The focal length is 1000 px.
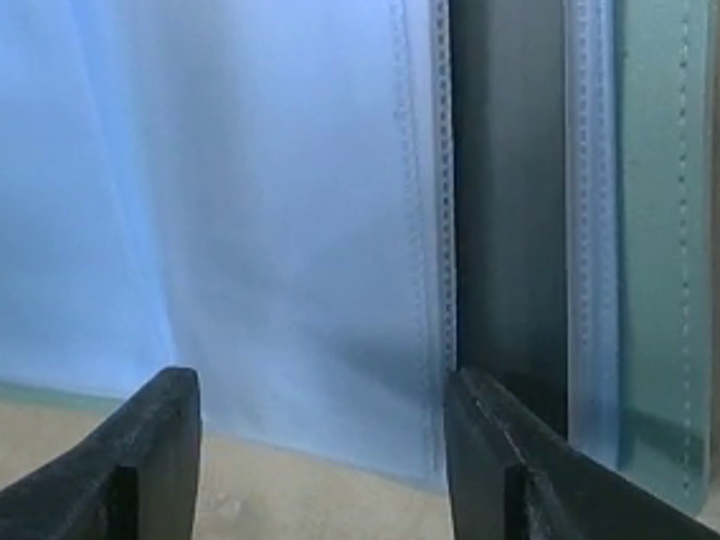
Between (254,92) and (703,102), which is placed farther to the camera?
(254,92)

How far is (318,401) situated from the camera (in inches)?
6.95

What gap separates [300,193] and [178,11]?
0.119 feet

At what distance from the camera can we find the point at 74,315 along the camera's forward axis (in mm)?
201

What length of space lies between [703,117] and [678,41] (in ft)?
0.035

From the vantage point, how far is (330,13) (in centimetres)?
15.0

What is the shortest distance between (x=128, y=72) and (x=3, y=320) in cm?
6.9

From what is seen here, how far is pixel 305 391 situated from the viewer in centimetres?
17.7

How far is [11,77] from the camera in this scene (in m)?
0.185

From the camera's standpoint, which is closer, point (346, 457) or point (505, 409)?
point (505, 409)

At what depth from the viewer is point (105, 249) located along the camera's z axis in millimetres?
190

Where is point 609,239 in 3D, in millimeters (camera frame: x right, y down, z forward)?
(36, -4, 145)

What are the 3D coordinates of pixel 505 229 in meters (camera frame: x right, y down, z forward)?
(0.022, -0.006, 0.151)

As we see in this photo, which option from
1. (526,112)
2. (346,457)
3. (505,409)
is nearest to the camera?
(505,409)

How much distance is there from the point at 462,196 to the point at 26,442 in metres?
0.143

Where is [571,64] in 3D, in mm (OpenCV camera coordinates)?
(29, -28, 139)

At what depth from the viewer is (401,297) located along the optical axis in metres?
0.161

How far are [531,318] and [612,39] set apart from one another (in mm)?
43

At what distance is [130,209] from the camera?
183 millimetres

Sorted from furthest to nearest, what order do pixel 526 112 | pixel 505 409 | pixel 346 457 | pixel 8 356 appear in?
pixel 8 356, pixel 346 457, pixel 526 112, pixel 505 409

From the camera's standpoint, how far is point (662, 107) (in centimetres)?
13.6

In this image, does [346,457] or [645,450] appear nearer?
[645,450]

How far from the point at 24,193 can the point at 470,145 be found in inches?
3.70
